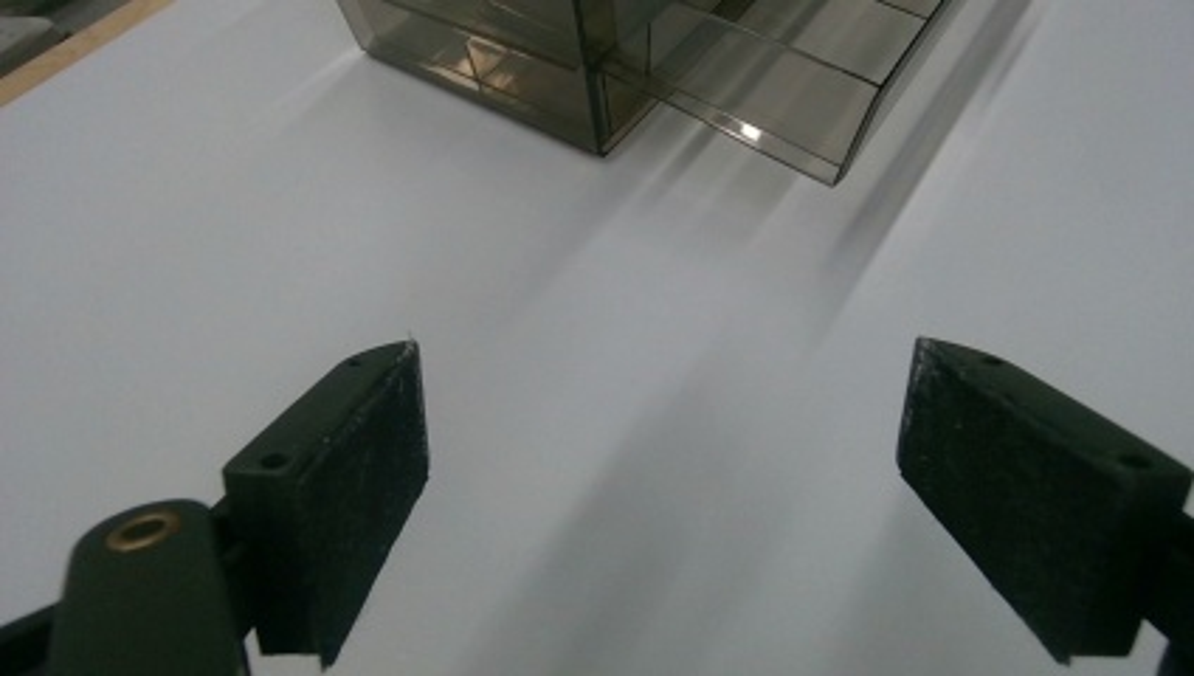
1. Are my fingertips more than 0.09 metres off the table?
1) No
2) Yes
1
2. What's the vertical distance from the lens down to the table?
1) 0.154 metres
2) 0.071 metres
1
